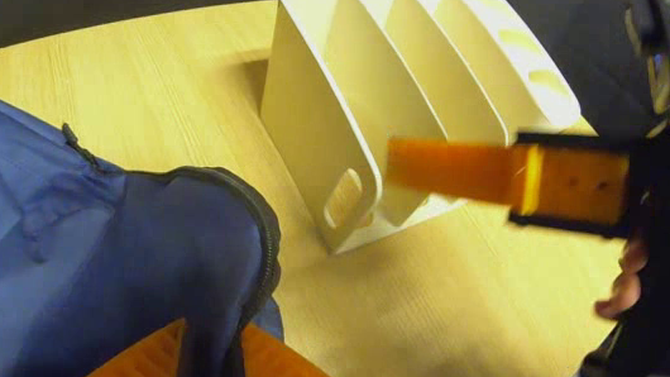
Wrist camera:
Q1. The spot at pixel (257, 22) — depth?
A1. around 57.0 cm

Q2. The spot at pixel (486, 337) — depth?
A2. around 40.7 cm

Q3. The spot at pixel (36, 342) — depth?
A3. around 18.5 cm

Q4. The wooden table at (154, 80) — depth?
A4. around 45.0 cm

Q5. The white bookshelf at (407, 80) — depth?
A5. around 36.0 cm

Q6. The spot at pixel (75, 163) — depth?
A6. around 26.5 cm

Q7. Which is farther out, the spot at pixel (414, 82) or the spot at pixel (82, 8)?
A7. the spot at pixel (82, 8)

